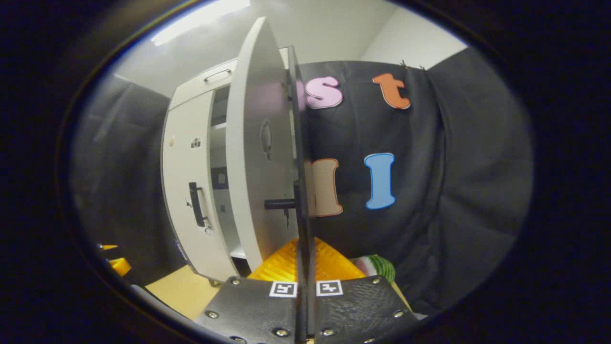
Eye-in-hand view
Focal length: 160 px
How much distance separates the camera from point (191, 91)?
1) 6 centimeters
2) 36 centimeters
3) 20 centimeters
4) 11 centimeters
2
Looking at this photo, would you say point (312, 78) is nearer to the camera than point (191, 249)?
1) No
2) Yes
1
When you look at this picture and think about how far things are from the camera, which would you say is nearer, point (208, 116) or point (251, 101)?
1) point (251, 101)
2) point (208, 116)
1
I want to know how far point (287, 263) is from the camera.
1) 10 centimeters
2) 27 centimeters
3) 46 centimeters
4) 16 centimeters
1
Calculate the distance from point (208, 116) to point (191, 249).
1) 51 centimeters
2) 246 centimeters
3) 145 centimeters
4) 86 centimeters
1
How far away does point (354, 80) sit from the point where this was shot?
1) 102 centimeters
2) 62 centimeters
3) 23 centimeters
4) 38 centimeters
2
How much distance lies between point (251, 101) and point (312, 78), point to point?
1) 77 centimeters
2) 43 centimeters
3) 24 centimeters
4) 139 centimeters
1
